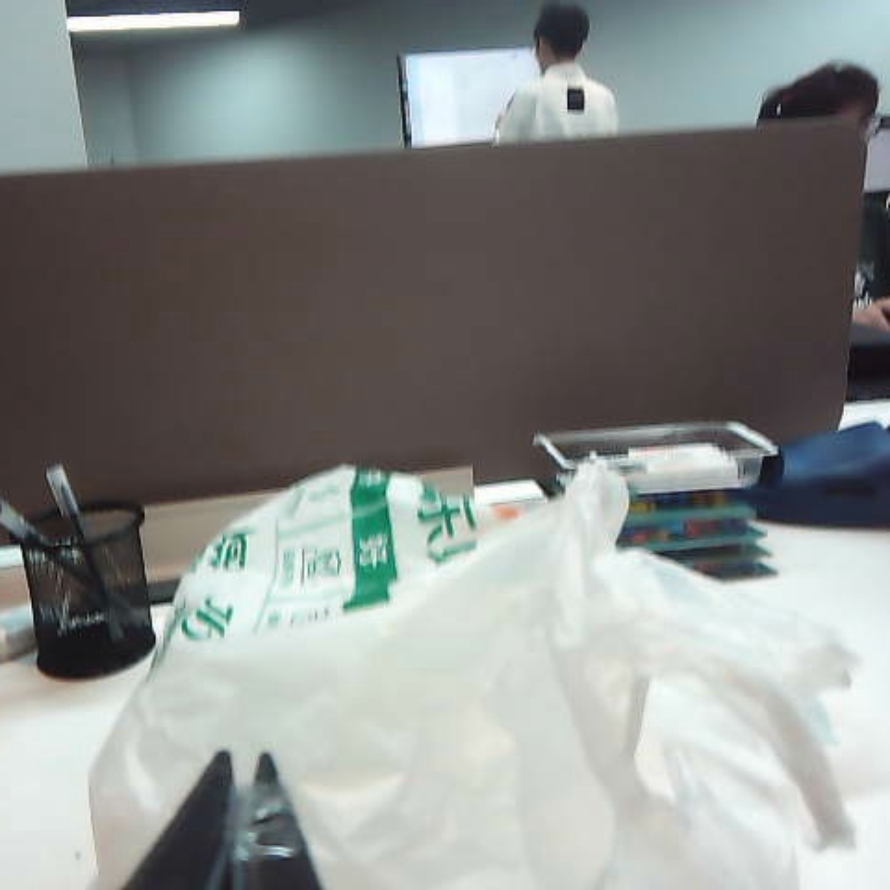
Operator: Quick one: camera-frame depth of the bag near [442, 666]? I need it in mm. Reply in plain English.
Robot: Somewhere near 334 mm.
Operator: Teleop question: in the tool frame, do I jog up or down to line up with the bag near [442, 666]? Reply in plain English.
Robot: Move down.
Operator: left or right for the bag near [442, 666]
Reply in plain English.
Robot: The bag near [442, 666]? right.
